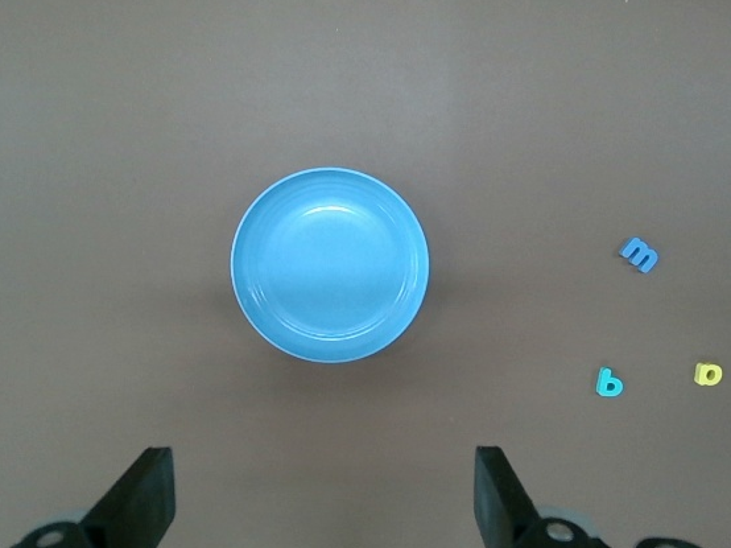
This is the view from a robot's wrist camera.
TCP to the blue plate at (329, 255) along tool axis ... 369 mm
